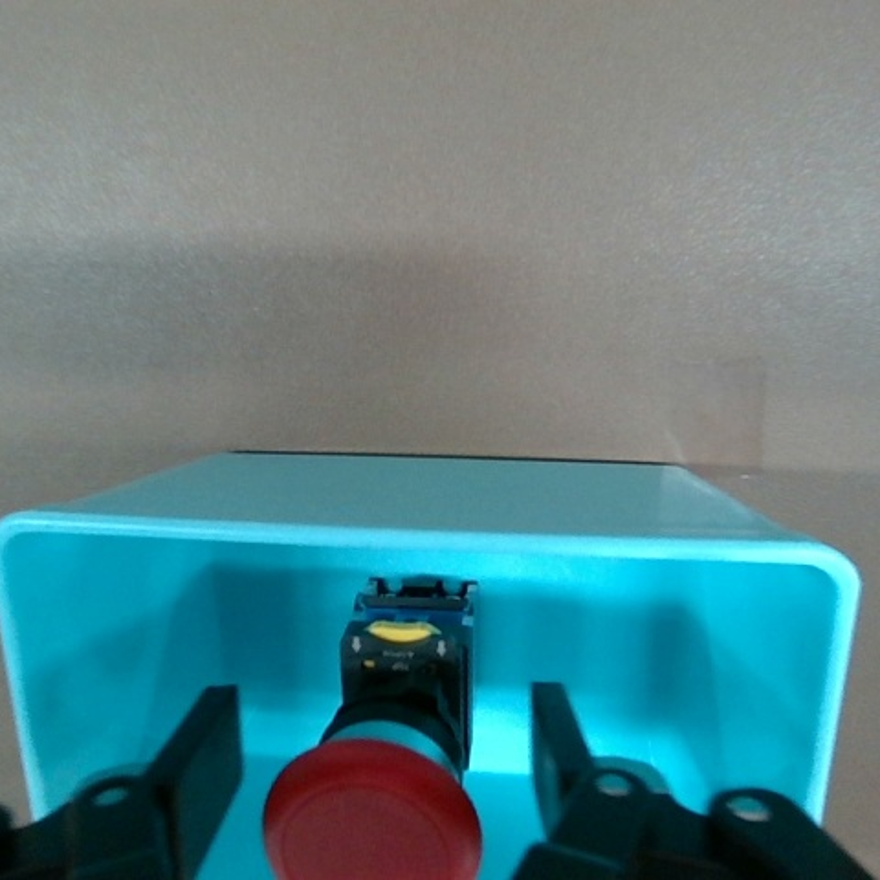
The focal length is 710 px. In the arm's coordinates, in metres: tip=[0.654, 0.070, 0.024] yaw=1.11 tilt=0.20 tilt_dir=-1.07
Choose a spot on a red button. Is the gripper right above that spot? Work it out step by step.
Red button: pixel (374, 833)
Where the gripper would land: (408, 639)
Gap right in the picture ≈ 0.007 m, ignoring height (the point only appears left of the landing spot because of the viewpoint)
Gap up in the picture ≈ 0.011 m, ignoring height (the point only appears below the landing spot because of the viewpoint)
Picture right, in the arm's axes = (cos(yaw), sin(yaw)) = (cos(1.11), sin(1.11)) = (0.445, 0.896)
Picture up, in the arm's axes = (-sin(yaw), cos(yaw)) = (-0.896, 0.445)
Move = gap right × picture right + gap up × picture up = 0.007 × (0.445, 0.896) + 0.011 × (-0.896, 0.445) = (-0.007, 0.011) m
Target = tip + move = (0.654, 0.070) + (-0.007, 0.011) = (0.647, 0.081) m
Distance to move = √((-0.007)² + 0.011²) = 0.013 m
Lined up (within 0.02 m)? 0.013 < 0.02, so yes
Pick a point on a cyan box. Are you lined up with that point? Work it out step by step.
Cyan box: pixel (389, 534)
Where the gripper would land: (408, 639)
Gap right in the picture ≈ 0.009 m, ignoring height (the point only appears left of the landing spot because of the viewpoint)
Gap up in the picture ≈ 0.058 m
Picture right, in the arm's axes = (cos(yaw), sin(yaw)) = (cos(1.11), sin(1.11)) = (0.445, 0.896)
Picture up, in the arm's axes = (-sin(yaw), cos(yaw)) = (-0.896, 0.445)
Move = gap right × picture right + gap up × picture up = 0.009 × (0.445, 0.896) + 0.058 × (-0.896, 0.445) = (-0.048, 0.034) m
Target = tip + move = (0.654, 0.070) + (-0.048, 0.034) = (0.606, 0.104) m
Distance to move = √((-0.048)² + 0.034²) = 0.059 m
Lined up (within 0.02 m)? 0.059 ≥ 0.02, so no
